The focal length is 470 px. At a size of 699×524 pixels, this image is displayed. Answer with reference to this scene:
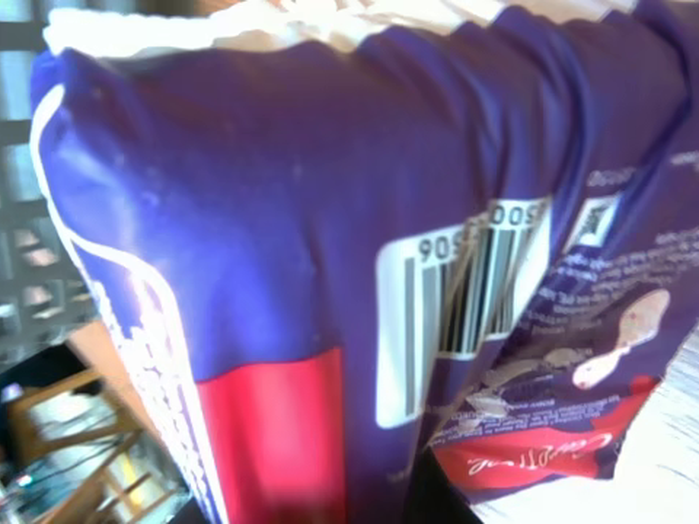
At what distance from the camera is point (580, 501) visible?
0.195 m

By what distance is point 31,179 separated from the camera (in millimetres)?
201

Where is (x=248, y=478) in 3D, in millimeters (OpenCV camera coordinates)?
(-14, 29, 63)

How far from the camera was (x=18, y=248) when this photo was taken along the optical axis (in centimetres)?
20.9

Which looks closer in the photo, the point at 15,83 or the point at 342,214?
the point at 342,214

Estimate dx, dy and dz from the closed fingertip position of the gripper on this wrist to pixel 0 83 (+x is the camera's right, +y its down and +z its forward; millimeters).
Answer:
(-128, -104, 79)

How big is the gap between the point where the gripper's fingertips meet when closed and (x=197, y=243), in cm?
5.6

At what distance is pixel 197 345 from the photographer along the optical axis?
56 mm

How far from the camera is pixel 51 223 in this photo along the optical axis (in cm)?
21.8

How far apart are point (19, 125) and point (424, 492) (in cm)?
21.2

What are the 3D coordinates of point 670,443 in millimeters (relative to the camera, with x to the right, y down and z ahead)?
(108, 61, 168)

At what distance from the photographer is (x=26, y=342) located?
0.773ft

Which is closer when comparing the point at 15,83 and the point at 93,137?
the point at 93,137

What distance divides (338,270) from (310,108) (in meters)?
0.021

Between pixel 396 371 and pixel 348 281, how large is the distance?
0.049 feet

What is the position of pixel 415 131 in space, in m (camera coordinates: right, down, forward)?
(0.008, -0.017, 0.063)

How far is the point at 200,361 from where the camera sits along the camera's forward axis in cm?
5.7

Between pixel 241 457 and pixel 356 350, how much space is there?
2.1 centimetres

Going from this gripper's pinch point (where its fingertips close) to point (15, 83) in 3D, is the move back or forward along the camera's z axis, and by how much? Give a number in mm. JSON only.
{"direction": "forward", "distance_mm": 84}

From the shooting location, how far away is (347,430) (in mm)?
64

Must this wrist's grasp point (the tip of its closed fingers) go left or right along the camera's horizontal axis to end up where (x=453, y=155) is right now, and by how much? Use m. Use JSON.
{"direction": "right", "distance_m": 0.022}

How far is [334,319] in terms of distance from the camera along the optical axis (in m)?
0.061

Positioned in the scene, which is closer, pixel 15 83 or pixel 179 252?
pixel 179 252

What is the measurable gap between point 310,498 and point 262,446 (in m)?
0.011
